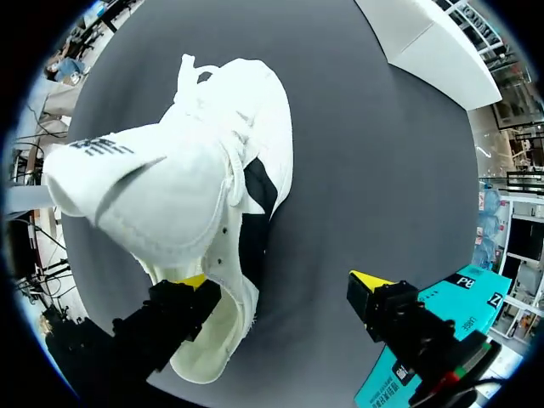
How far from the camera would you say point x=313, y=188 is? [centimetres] Approximately 19.2 centimetres.
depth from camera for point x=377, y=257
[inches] Approximately 8.2 inches.
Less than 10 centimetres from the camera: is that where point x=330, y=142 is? No.
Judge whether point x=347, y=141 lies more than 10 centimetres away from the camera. Yes.
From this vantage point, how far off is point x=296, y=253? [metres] Approximately 0.195 metres.
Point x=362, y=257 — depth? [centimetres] Approximately 20.5 centimetres.
